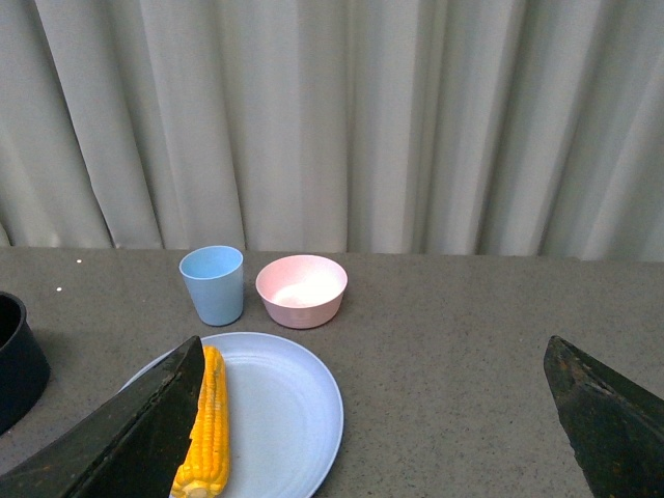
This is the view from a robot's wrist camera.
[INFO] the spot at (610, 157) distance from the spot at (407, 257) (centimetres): 33.0
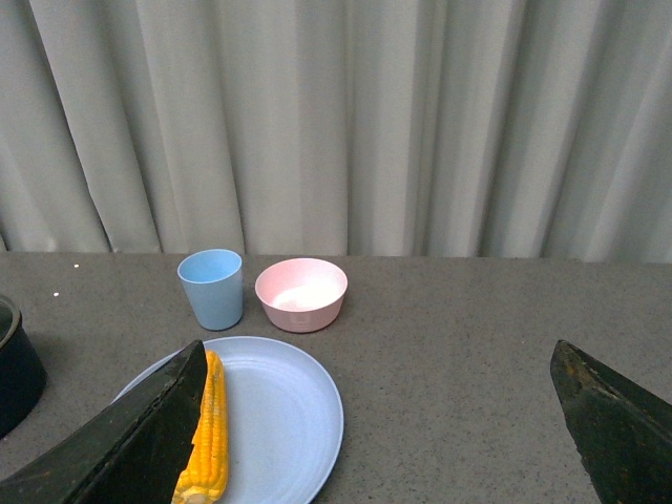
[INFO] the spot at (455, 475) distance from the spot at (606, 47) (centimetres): 56.4
